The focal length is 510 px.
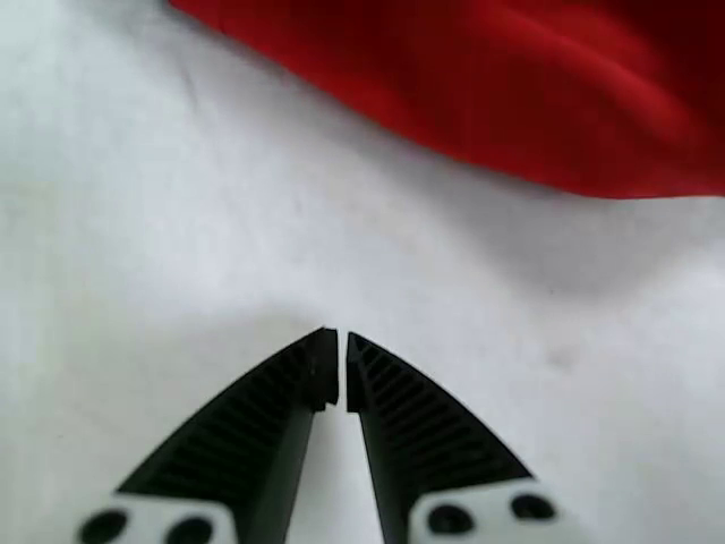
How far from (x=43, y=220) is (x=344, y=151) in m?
0.09

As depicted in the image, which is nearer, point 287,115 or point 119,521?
point 119,521

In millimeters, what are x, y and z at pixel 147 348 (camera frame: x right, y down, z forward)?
(-60, 21, 143)

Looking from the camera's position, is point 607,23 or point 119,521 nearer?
point 119,521

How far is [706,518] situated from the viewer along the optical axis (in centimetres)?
12.8

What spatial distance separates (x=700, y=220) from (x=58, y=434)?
0.607 feet

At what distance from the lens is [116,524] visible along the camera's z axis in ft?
0.24

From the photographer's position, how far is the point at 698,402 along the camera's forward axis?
13.2 centimetres

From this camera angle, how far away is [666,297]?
0.14 m

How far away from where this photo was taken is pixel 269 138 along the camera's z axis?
15.0 centimetres

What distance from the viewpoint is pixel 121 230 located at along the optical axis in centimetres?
15.0

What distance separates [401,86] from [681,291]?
3.69 inches

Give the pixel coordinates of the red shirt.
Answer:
(510, 91)

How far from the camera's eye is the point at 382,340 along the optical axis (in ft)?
0.46

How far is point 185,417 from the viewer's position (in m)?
0.14

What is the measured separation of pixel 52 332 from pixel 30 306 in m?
0.01

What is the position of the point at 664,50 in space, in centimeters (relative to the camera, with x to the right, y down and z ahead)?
(8.2, -6.0, 13.9)

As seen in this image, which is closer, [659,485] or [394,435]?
[394,435]
